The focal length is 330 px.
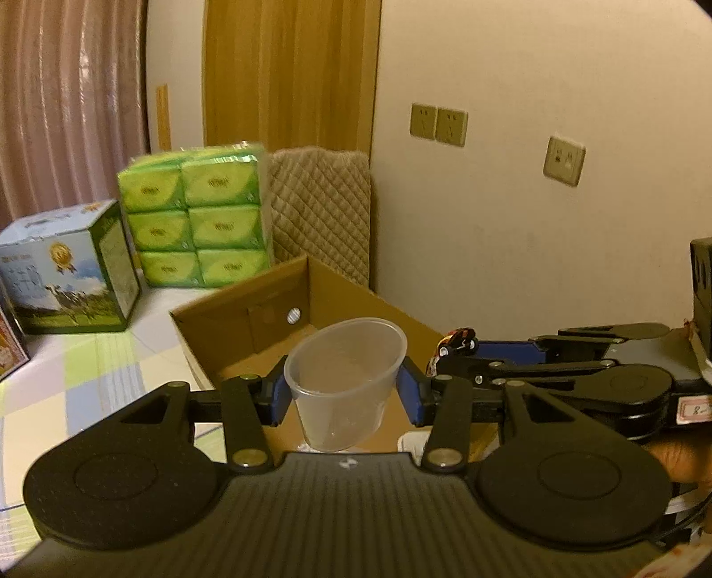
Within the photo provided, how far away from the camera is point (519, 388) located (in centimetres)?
8.7

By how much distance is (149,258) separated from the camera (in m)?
0.544

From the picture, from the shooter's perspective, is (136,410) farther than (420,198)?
No

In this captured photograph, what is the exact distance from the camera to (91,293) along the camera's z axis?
1.370 ft

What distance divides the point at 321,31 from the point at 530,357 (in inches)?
32.21

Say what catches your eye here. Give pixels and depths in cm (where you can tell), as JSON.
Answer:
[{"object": "open cardboard box", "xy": [249, 307], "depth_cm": 42.1}, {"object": "checked cloth", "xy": [76, 374], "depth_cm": 38.1}, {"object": "clear plastic cup", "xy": [345, 383]}, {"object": "milk carton box", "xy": [67, 276], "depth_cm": 38.8}]

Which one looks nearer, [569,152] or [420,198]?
[569,152]

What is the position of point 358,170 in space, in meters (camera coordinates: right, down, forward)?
(0.029, -0.297, 0.849)

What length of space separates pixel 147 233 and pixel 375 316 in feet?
1.411

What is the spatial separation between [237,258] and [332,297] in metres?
0.210

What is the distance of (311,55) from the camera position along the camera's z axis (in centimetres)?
66.0

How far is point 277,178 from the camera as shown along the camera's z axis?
0.721m

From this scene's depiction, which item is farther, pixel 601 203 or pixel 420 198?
pixel 420 198

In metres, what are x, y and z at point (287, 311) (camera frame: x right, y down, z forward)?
(-0.088, 0.042, 0.479)

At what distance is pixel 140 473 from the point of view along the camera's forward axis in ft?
0.155

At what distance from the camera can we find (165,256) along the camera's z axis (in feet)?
1.788

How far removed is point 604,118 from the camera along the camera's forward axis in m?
0.442

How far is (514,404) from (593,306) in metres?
0.722
